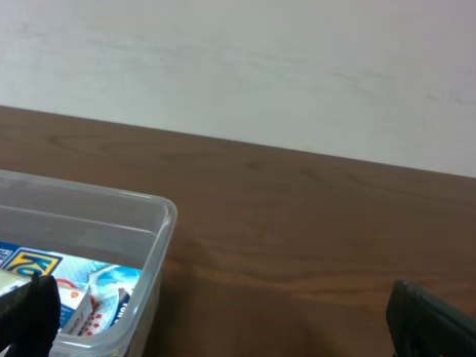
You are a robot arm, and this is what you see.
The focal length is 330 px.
how far forward along the tool axis is the container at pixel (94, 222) relative to the finger tips
Reply in plain English.
The along-axis distance from the fingertips to the container works out to 16 centimeters.

Left/right offset of the container with respect to the end effector? Reply in plain English.
To be in line with the container, the fingertips should slide 11 centimeters to the left.

